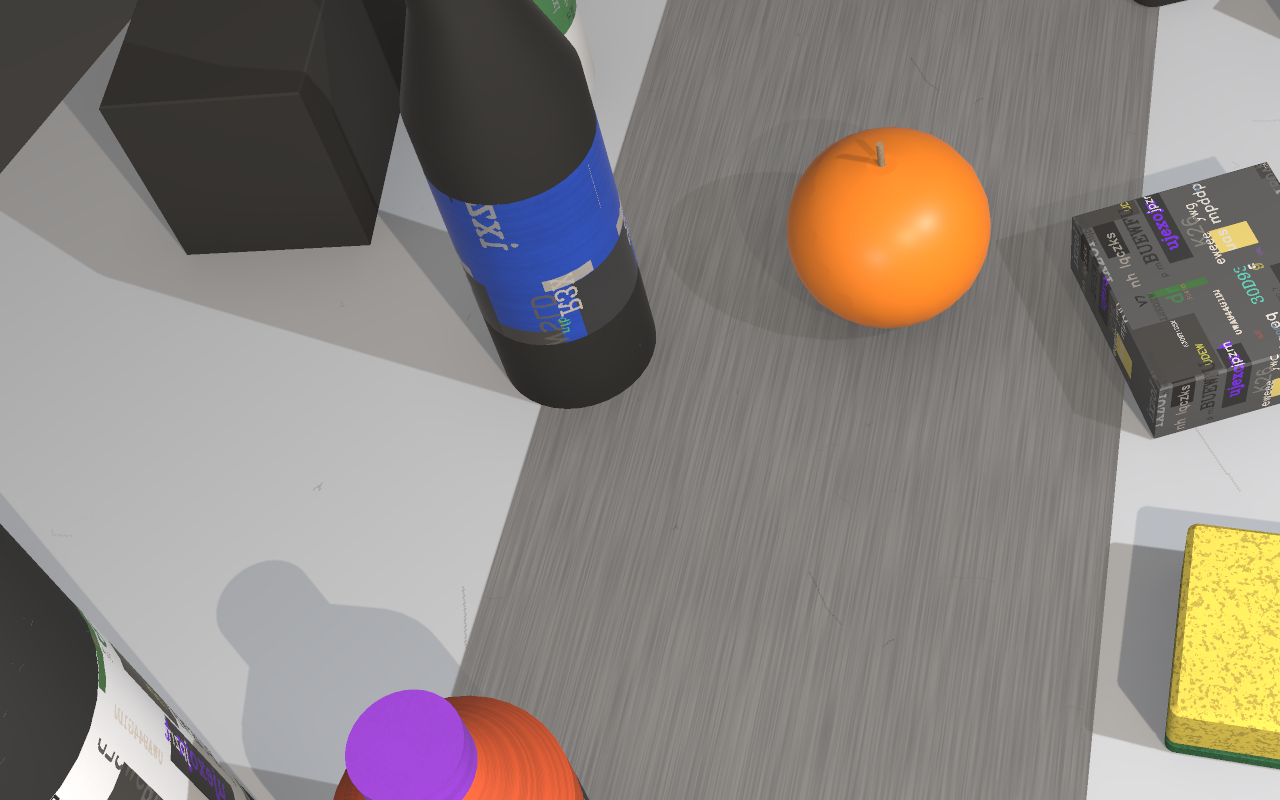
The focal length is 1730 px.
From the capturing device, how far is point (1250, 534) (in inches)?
21.14

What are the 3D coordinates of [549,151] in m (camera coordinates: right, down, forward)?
(-0.028, -0.078, 0.544)

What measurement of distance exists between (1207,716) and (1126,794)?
38mm

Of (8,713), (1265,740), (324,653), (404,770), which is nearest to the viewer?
(8,713)

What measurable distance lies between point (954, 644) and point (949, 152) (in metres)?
0.172

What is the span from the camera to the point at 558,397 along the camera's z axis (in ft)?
2.106

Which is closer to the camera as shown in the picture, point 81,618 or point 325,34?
point 81,618

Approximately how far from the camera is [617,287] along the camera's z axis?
1.999 ft

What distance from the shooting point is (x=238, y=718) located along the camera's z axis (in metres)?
0.597

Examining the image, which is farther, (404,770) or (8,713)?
(404,770)

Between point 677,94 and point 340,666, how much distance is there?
28.4 cm

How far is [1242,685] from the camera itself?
509 millimetres

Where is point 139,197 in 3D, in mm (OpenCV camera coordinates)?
(-218, -88, 755)

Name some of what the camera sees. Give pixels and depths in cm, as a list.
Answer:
- box (1189, 295): 59.0 cm

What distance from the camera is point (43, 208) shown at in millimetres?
762

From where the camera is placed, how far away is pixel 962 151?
2.249ft

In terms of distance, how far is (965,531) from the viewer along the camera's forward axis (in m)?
0.587

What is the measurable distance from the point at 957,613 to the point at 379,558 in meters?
0.206
